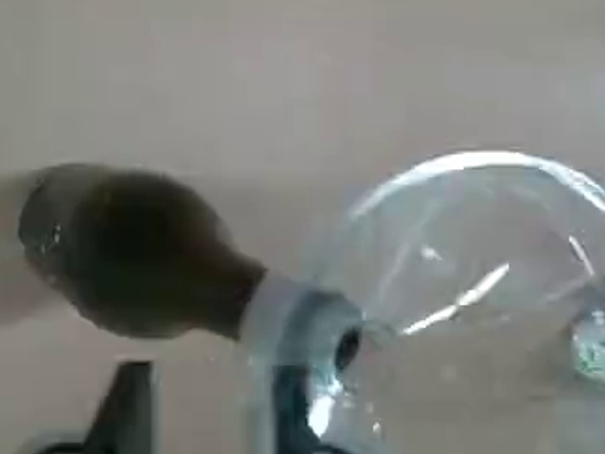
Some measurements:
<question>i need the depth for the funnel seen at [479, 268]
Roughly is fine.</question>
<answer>Around 29cm.</answer>
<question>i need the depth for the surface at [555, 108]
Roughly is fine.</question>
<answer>Around 70cm.</answer>
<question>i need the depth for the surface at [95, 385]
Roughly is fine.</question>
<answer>Around 50cm.</answer>
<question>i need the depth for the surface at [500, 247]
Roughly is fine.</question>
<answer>Around 28cm.</answer>
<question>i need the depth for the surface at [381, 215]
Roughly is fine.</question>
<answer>Around 32cm.</answer>
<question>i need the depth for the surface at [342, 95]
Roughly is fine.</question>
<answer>Around 57cm.</answer>
